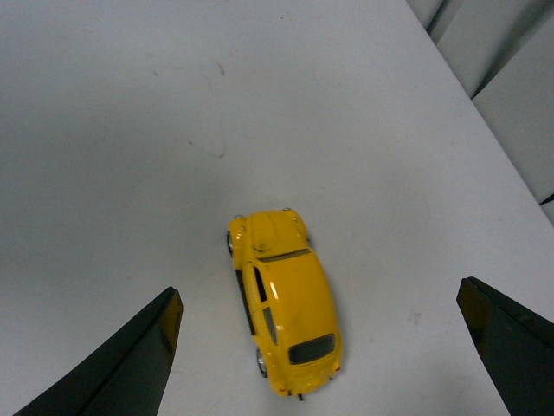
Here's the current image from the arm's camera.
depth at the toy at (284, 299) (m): 0.174
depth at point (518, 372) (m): 0.079
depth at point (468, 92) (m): 0.351
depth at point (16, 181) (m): 0.204
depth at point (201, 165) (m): 0.243
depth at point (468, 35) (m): 0.333
